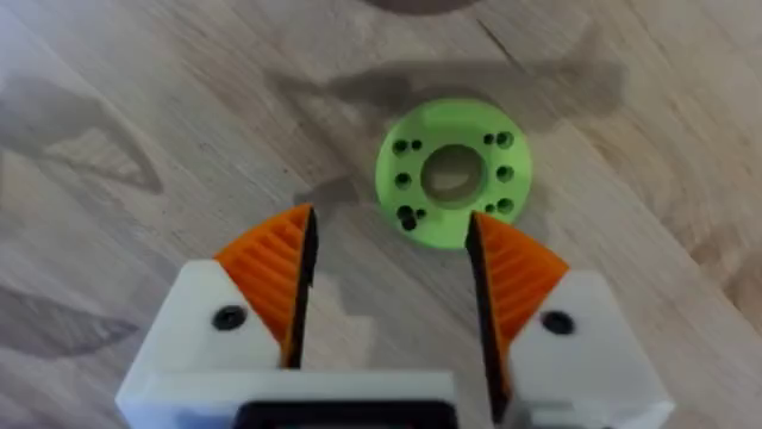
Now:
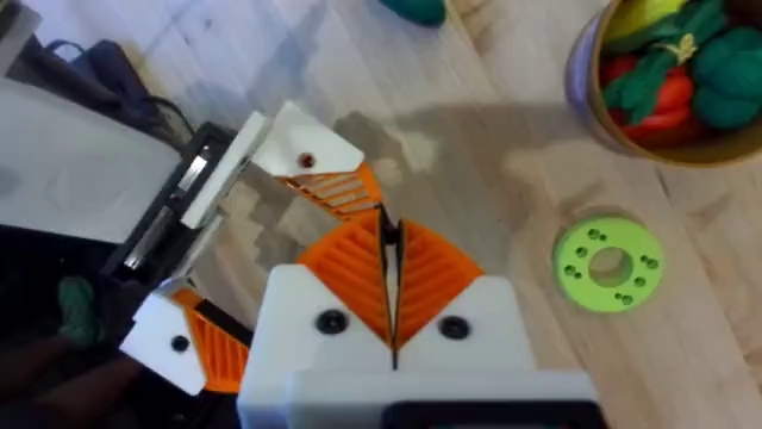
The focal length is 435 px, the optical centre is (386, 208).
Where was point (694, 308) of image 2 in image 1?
[602, 208]
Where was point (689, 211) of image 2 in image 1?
[547, 69]
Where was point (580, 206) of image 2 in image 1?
[390, 113]
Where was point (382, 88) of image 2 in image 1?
[32, 25]
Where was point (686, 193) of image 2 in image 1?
[533, 44]
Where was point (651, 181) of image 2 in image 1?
[478, 42]
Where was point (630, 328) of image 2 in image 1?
hidden
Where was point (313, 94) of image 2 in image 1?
out of view
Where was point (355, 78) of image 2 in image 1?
out of view
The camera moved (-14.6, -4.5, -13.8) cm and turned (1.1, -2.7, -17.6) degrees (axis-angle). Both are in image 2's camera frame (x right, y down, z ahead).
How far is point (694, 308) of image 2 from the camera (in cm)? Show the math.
In image 1: (602, 208)
Lens distortion: small
Corrected for the turn = (602, 208) rotated by (-1.1, 2.7, 17.6) degrees = (616, 287)
Parallax in x = 616 - 694 = -78 px
Pixels from centre = 616 - 386 = 230 px
Depth = (focal length × move right - pixels from centre × move ahead) / parallax = (435 × (-14.6) - 230 × (-13.8)) / (-78) = (-6351 - (-3174)) / (-78) = -3177 / (-78) = 40.7 cm
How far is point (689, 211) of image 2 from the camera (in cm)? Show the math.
In image 1: (547, 69)
Lens distortion: small
Corrected for the turn = (547, 69) rotated by (-1.1, 2.7, 17.6) degrees = (604, 134)
Parallax in x = 604 - 689 = -85 px
Pixels from centre = 604 - 386 = 218 px
Depth = (focal length × move right - pixels from centre × move ahead) / parallax = (435 × (-14.6) - 218 × (-13.8)) / (-85) = (-6351 - (-3008.4)) / (-85) = -3342.6 / (-85) = 39.3 cm
